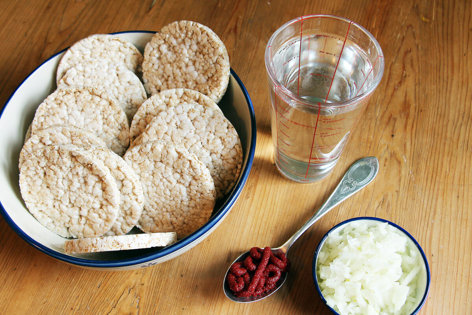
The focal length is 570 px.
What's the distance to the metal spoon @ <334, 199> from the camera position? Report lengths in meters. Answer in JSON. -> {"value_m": 0.473}
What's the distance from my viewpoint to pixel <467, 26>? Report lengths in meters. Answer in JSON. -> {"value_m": 0.551}
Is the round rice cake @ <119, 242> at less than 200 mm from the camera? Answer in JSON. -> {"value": false}
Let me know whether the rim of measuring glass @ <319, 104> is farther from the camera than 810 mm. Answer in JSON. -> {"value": false}
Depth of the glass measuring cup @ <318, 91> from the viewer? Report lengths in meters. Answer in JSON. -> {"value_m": 0.464}
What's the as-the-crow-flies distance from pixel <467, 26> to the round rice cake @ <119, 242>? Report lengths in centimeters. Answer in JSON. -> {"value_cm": 39.1}
